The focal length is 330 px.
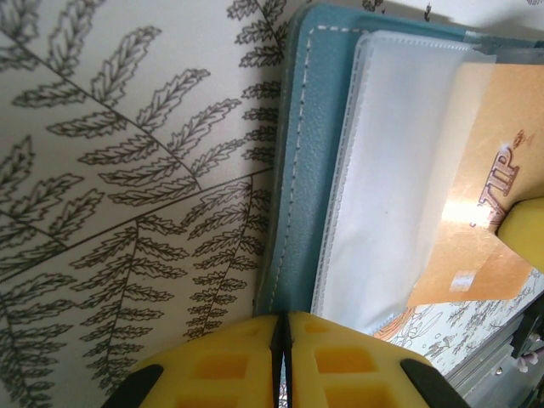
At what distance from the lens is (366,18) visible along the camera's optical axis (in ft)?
0.210

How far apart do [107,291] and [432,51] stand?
0.283ft

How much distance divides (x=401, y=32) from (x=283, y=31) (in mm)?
26

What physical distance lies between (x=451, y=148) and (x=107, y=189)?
0.286ft

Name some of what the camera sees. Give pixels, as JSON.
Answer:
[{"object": "clear sleeve", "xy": [391, 170]}]

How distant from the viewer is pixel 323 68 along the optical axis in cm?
6.4

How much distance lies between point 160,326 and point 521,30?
140 mm

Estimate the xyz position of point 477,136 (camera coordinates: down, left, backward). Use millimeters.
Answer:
(-20, -58, -94)

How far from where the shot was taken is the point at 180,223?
2.58 inches

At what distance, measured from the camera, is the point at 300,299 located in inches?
3.56

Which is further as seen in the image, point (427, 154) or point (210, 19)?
point (427, 154)

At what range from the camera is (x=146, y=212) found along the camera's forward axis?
0.061 meters

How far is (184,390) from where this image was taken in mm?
56

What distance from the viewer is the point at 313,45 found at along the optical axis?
6.2cm

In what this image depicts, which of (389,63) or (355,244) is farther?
(355,244)

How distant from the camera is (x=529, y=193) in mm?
111

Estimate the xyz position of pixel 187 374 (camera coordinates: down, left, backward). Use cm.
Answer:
(3.2, 1.6, -6.1)

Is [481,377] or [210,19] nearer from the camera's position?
[210,19]
